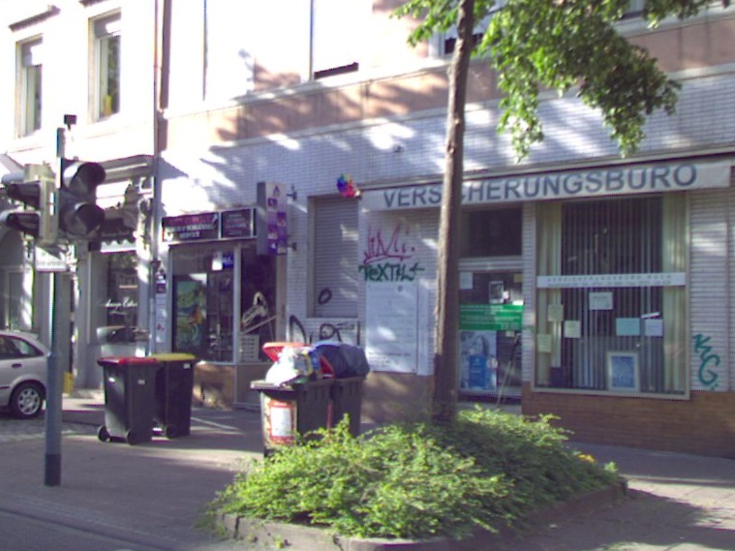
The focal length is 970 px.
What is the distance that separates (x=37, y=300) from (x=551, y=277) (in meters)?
11.4

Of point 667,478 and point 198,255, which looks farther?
point 198,255

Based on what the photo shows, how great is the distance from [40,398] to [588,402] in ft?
27.5

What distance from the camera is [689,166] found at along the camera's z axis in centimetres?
1182

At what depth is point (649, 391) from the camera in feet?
41.0

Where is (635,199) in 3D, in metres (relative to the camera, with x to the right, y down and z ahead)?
(3.35, -0.92, 12.75)

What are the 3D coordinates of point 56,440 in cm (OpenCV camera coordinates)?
(-423, 217, 1270)

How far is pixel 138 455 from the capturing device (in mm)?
11069

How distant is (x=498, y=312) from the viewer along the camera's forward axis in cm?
1370

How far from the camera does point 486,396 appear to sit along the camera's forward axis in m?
13.8

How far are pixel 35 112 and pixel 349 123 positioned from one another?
10037mm

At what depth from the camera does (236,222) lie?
52.7 feet

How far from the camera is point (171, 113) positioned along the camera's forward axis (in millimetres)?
17300

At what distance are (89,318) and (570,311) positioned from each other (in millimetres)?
10262

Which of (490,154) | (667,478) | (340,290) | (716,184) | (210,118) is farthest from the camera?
(210,118)

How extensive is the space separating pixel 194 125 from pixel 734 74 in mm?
9017

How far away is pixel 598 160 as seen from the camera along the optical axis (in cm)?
1265

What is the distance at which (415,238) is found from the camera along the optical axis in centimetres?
1423

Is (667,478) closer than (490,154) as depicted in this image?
Yes

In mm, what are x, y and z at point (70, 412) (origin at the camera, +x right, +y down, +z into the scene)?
(-5268, 2341, 16563)

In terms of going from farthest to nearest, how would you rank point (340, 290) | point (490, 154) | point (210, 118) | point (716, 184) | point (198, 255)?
point (198, 255) → point (210, 118) → point (340, 290) → point (490, 154) → point (716, 184)

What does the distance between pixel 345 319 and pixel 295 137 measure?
2987 mm
